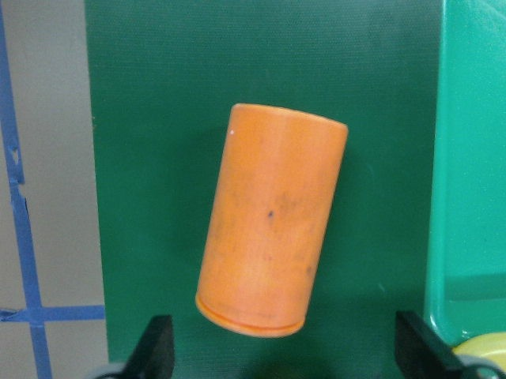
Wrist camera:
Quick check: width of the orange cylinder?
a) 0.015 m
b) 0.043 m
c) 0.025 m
b
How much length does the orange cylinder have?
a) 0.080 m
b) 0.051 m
a
